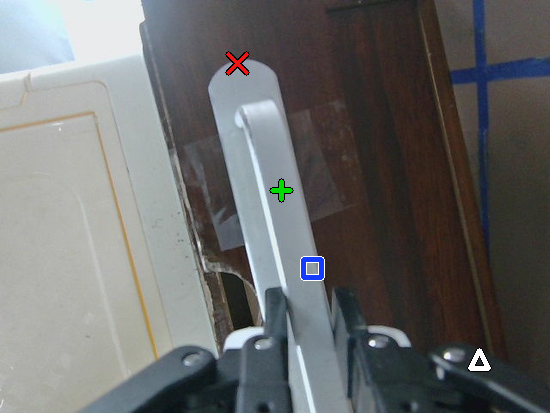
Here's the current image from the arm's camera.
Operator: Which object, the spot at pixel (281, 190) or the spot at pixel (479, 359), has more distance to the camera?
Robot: The spot at pixel (281, 190)
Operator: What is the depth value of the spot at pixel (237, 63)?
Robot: 6.3 in
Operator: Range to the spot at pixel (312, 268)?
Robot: 5.7 in
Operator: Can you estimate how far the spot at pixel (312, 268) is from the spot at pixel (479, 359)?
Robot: 2.4 in
